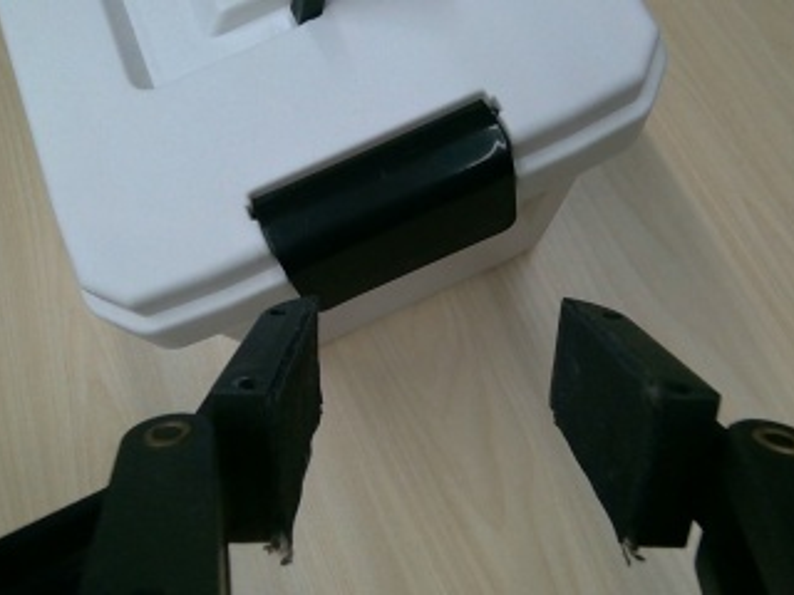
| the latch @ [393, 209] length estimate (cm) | 7 |
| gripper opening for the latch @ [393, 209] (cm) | 4 |
